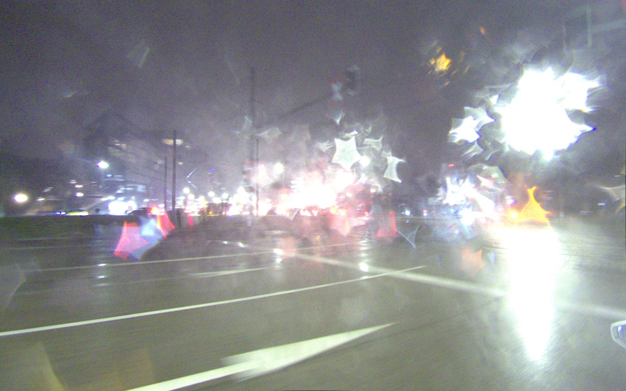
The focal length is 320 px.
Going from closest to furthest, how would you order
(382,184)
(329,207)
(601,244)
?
(601,244) → (329,207) → (382,184)

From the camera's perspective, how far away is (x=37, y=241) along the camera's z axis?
35.5 feet

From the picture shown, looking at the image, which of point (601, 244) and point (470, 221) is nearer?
point (601, 244)

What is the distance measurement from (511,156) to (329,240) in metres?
32.2

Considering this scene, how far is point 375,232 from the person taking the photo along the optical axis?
15.9m

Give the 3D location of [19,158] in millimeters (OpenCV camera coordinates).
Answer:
(-51441, -6601, 55719)

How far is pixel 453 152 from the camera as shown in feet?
147

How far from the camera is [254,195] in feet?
57.9

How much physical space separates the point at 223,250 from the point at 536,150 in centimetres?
3826

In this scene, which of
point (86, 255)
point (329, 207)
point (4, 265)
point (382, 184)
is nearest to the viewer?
point (4, 265)

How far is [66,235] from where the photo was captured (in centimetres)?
1236

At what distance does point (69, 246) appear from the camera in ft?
33.2

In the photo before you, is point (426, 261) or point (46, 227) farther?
point (46, 227)

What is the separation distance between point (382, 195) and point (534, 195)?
21.8m

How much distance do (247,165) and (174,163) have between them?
59.6ft

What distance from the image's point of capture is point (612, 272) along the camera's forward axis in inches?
282

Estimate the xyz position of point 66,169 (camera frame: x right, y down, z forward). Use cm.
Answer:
(-4729, -515, 6106)

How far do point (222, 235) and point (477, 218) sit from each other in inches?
2307

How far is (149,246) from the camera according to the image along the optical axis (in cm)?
1032

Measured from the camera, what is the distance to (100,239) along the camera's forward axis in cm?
1145

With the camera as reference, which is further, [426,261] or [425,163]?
[425,163]

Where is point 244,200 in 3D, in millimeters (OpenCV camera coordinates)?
(-3893, 163, 17588)

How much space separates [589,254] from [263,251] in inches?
378
